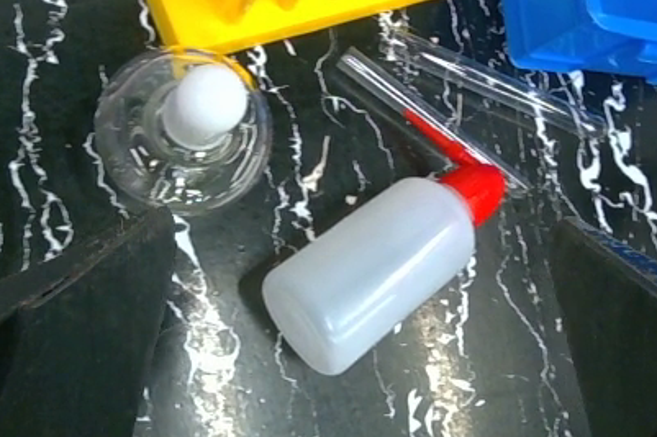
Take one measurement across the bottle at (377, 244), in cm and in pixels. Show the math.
Physical span ≈ 6.0 cm
Opposite edges: (345, 217), (433, 293)
Span in the image = sqrt((433 - 345)^2 + (293 - 217)^2) = 116 px
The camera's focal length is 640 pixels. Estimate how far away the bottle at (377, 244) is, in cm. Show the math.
Depth = focal length * physical span / span in the image = 640 * 6.0 / 116 = 33.1 cm
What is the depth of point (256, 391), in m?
0.32
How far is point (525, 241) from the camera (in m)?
0.42
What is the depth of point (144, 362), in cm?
12.8
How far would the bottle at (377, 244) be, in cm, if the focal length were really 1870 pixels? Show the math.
Depth = focal length * physical span / span in the image = 1870 * 6.0 / 116 = 96.7 cm
